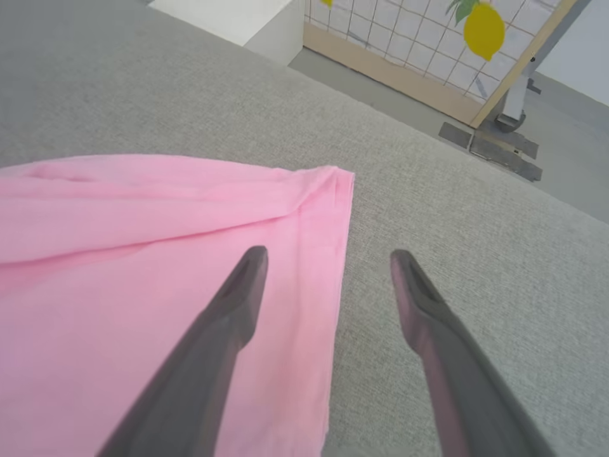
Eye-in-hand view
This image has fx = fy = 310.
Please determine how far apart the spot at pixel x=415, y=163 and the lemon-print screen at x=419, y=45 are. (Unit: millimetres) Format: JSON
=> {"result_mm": 536}
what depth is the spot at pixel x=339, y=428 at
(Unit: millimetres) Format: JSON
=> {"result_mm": 152}
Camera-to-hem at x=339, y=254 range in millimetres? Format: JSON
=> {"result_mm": 185}
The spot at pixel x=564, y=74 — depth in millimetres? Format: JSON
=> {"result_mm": 670}
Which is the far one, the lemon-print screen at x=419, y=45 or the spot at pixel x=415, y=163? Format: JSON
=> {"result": "lemon-print screen at x=419, y=45"}
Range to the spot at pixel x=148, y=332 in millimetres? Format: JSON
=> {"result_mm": 149}
